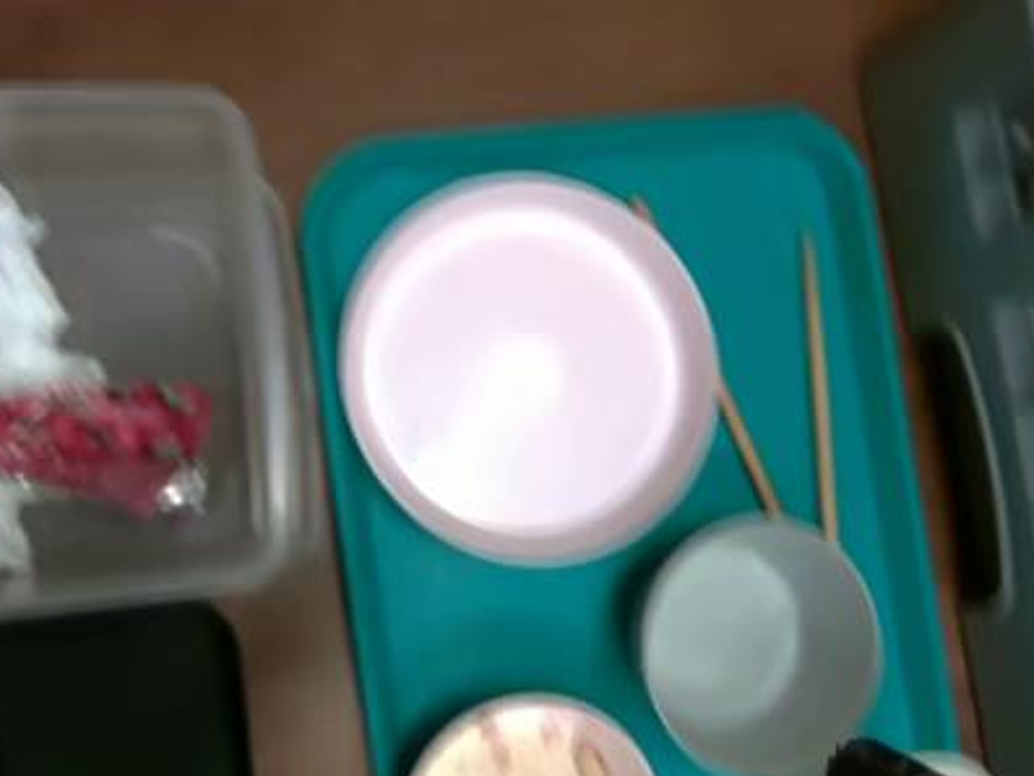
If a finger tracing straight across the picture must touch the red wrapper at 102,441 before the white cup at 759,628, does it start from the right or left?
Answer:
Left
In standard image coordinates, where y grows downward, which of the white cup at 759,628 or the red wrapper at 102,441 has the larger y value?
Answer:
The white cup
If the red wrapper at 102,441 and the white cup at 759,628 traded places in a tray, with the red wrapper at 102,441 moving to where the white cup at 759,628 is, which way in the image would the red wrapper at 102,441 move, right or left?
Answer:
Right
